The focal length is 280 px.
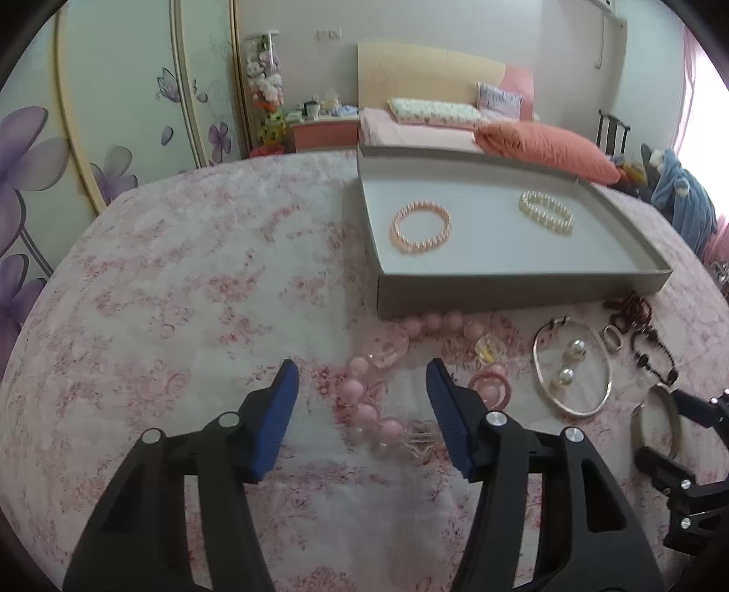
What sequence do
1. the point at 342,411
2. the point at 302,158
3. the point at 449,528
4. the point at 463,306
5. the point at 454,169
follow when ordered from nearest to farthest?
the point at 449,528 < the point at 342,411 < the point at 463,306 < the point at 454,169 < the point at 302,158

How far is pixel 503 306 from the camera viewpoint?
161 millimetres

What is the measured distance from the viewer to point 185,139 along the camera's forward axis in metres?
1.007

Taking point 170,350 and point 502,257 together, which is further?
point 502,257

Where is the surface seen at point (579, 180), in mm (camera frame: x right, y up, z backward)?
(312, 168, -288)

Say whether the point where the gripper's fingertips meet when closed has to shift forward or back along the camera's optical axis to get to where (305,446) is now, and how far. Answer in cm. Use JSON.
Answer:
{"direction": "back", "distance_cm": 1.8}

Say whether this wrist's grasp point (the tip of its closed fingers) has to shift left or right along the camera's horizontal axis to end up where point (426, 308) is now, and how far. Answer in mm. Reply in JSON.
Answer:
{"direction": "right", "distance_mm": 36}

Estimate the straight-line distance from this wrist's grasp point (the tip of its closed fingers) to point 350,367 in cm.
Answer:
0.8

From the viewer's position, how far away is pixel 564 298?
16.0 centimetres

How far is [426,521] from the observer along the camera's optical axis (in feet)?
0.290

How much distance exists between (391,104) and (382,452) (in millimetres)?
2034

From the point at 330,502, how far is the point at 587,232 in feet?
1.137

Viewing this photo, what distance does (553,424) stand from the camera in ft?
0.370

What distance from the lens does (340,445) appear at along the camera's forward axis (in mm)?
114

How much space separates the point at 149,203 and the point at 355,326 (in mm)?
348

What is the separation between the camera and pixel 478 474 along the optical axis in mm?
61

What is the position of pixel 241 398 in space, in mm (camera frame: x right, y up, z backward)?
(-62, -51, -126)

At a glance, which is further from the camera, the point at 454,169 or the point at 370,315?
the point at 454,169

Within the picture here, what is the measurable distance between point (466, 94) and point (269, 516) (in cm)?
241.8

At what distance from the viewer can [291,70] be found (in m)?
1.492

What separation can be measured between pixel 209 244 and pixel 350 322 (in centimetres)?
14.8

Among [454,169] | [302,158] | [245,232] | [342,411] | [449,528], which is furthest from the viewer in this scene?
[302,158]

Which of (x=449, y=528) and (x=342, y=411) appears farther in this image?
(x=342, y=411)

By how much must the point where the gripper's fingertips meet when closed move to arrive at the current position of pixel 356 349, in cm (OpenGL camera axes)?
(-0.3, 0.7, -1.7)

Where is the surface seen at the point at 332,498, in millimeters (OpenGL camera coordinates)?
(-13, -86, -96)

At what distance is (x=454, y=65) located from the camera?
4.820 ft

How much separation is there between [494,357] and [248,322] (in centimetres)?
14.3
